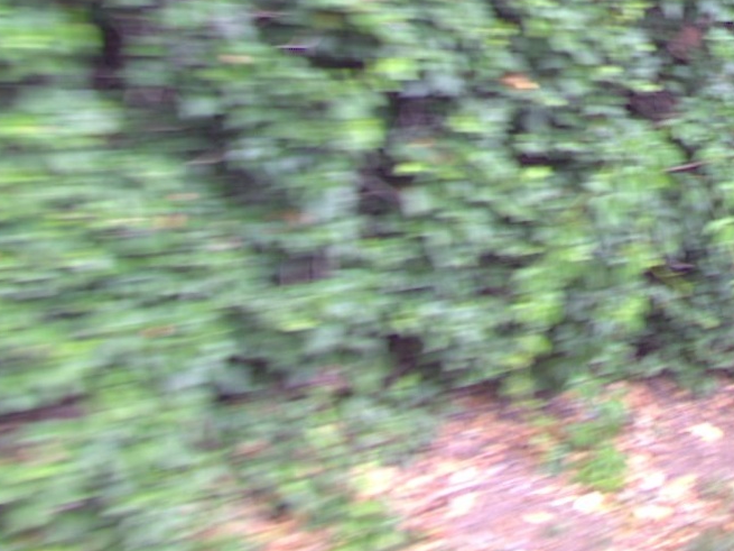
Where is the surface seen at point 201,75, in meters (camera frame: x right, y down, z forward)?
(-0.40, -0.47, 2.75)

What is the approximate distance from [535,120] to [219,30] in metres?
0.99

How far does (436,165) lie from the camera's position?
3.06m

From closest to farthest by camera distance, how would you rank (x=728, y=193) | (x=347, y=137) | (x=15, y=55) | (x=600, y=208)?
(x=15, y=55) < (x=347, y=137) < (x=600, y=208) < (x=728, y=193)

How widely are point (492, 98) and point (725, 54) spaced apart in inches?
53.9

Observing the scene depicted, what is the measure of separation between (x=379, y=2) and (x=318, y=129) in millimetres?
534

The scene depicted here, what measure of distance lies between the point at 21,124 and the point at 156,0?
378 mm

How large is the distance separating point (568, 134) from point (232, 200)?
1076 millimetres

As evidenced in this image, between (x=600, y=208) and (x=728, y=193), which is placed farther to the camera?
(x=728, y=193)

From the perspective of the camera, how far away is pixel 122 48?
260 centimetres

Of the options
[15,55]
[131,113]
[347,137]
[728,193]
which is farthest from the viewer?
[728,193]

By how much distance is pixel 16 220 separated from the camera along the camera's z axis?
2468 mm

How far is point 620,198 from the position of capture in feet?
10.9

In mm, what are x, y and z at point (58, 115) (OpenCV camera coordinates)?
(-747, -389, 2866)

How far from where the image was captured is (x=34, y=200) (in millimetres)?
2504

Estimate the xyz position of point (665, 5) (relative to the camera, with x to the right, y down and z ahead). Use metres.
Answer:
(0.94, -0.82, 3.36)

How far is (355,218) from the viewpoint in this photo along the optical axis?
317 centimetres

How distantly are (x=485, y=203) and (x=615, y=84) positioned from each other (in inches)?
43.6

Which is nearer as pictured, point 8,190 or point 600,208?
point 8,190

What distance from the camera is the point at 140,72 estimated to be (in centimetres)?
265

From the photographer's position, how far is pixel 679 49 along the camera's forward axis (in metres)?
3.75

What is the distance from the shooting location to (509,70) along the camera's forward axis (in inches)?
127

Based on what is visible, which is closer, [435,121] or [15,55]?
[15,55]
